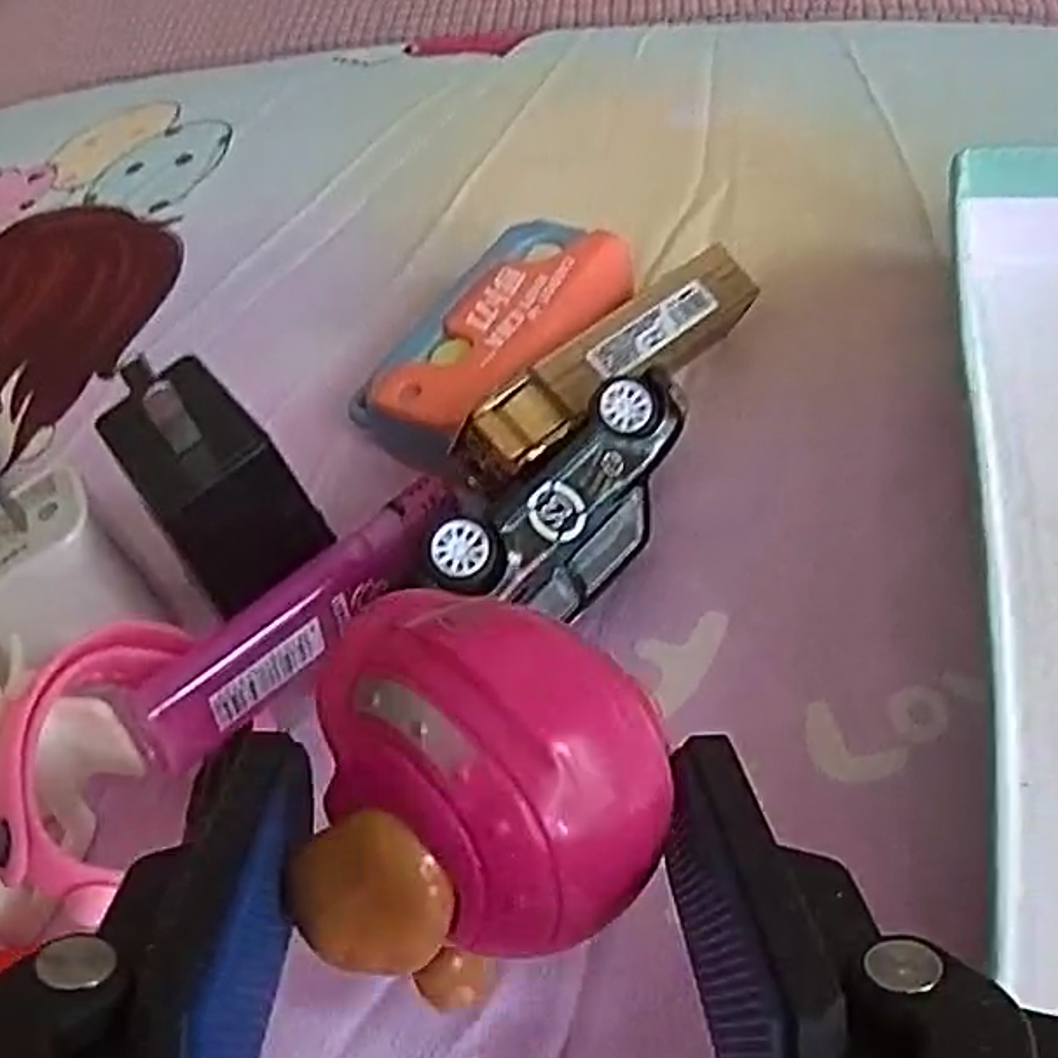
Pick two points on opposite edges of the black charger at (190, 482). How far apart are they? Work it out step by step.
Physical size ≈ 2.6 cm
Endpoints: (148, 512), (266, 431)
Size in the image = √((266 - 148)² + (512 - 431)²) = 143 px
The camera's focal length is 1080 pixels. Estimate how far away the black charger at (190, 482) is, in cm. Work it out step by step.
Distance from the camera = focal length × physical size / size in the image = 1080 × 2.6 / 143 = 19.6 cm
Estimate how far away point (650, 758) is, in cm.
10.5
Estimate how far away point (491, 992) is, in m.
0.163
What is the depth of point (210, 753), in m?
0.187
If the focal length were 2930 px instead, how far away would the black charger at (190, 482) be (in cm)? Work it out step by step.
Distance from the camera = focal length × physical size / size in the image = 2930 × 2.6 / 143 = 53.3 cm
